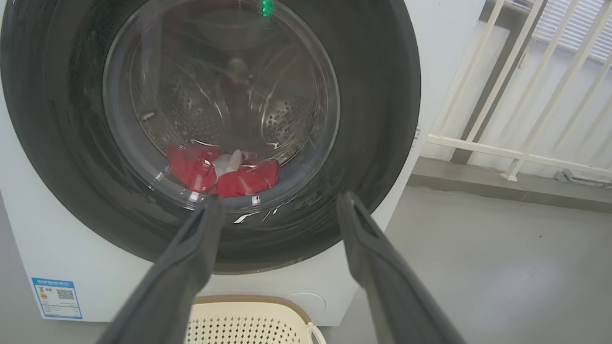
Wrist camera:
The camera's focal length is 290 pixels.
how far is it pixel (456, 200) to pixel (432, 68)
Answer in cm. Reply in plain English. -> It's about 125.7cm.
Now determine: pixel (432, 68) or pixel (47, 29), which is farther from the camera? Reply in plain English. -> Probably pixel (432, 68).
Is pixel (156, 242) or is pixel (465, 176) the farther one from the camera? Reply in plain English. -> That would be pixel (465, 176).
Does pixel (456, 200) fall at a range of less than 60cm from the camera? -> no
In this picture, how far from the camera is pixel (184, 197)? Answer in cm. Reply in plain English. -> About 42.6cm from the camera.
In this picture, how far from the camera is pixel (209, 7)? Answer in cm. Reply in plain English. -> That's 32.1cm.
